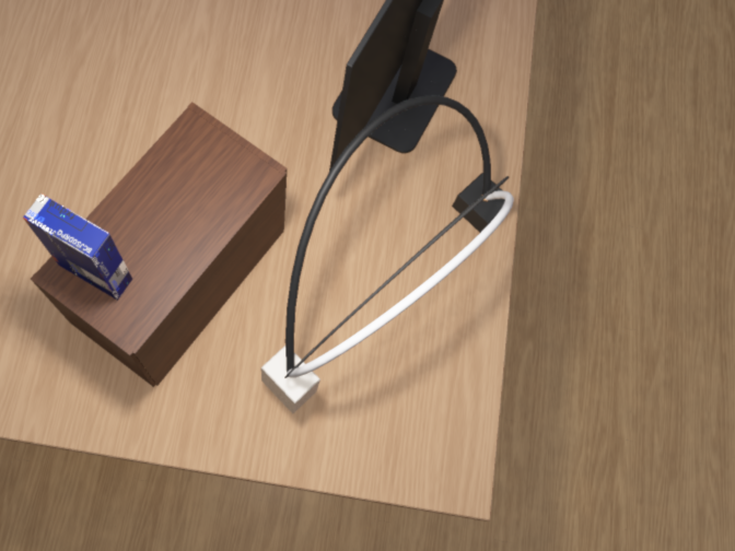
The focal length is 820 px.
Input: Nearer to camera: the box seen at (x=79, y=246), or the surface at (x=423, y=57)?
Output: The box seen at (x=79, y=246)
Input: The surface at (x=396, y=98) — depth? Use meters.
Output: About 1.49 m
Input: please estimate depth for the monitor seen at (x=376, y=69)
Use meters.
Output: About 1.18 m
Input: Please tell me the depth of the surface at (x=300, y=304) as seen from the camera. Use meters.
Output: About 1.38 m
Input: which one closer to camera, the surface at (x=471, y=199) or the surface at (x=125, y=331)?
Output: The surface at (x=125, y=331)
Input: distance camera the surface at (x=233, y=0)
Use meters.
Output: About 1.55 m
